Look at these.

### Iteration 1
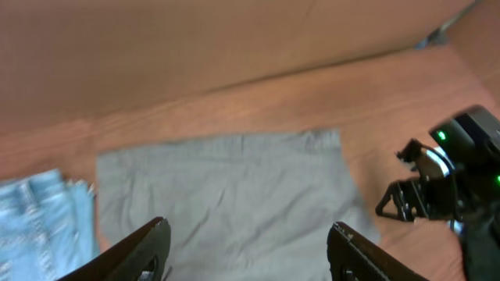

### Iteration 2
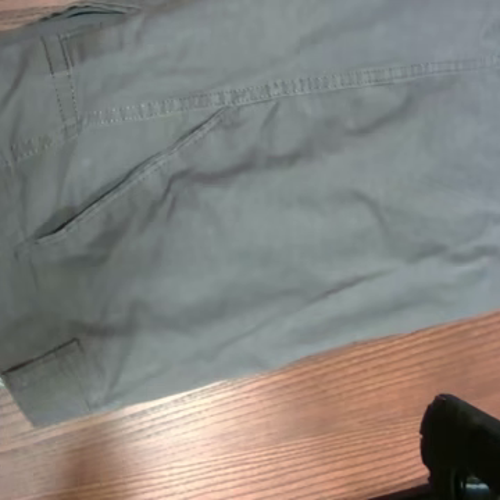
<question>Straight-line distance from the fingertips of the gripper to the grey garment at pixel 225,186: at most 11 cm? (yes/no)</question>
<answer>no</answer>
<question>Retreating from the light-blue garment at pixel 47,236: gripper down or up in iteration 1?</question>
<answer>up</answer>
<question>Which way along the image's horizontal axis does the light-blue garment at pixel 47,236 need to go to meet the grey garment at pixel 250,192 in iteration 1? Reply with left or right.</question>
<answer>right</answer>
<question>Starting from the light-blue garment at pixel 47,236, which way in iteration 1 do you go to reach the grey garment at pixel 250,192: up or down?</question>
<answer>up</answer>
